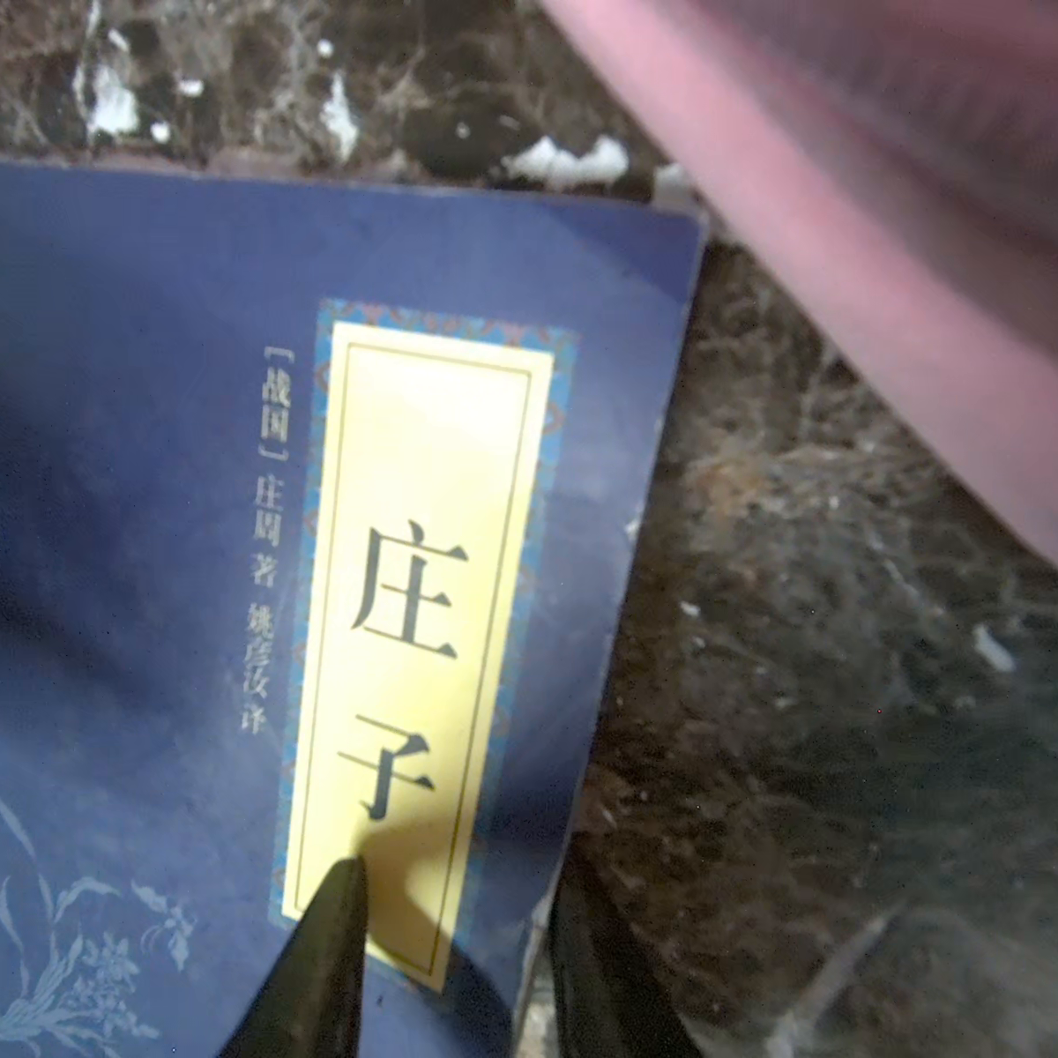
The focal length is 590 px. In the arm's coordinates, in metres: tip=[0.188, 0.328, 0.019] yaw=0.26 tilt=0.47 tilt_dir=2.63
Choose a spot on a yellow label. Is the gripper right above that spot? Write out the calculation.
Yellow label: pixel (419, 459)
Where the gripper would land: (447, 887)
Offset right in the image ≈ -0.002 m
Offset up in the image ≈ 0.063 m
Image right, in the arm's axes = (cos(yaw), sin(yaw)) = (cos(0.26), sin(0.26)) = (0.966, 0.257)
Image up, in the arm's axes = (-sin(yaw), cos(yaw)) = (-0.257, 0.966)
Move = offset right * image right + offset up * image up = -0.002 * (0.966, 0.257) + 0.063 * (-0.257, 0.966) = (-0.018, 0.060) m
Target = tip + move = (0.188, 0.328) + (-0.018, 0.060) = (0.170, 0.388) m
Distance to move = sqrt((-0.018)^2 + 0.060^2) = 0.063 m
Lined up (within 0.02 m)? 0.063 >= 0.02, so no
